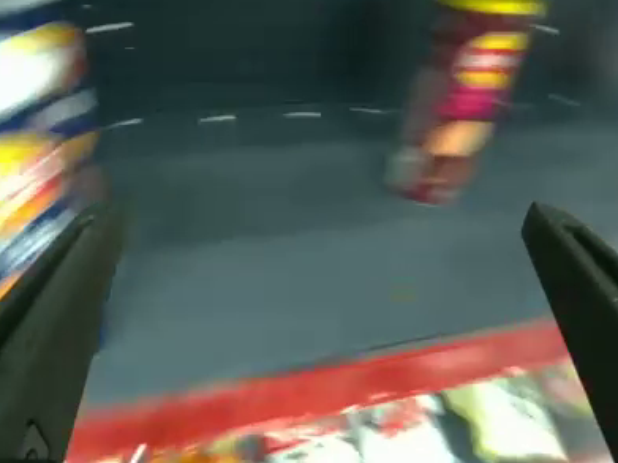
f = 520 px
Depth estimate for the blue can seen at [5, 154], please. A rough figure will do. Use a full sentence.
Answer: Judging by eye, the blue can seen at [5, 154] is 0.23 meters from the camera.
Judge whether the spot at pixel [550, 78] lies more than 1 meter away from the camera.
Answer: No
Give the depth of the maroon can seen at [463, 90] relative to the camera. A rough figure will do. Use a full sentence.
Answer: From where the picture was taken, the maroon can seen at [463, 90] is about 0.46 meters away.
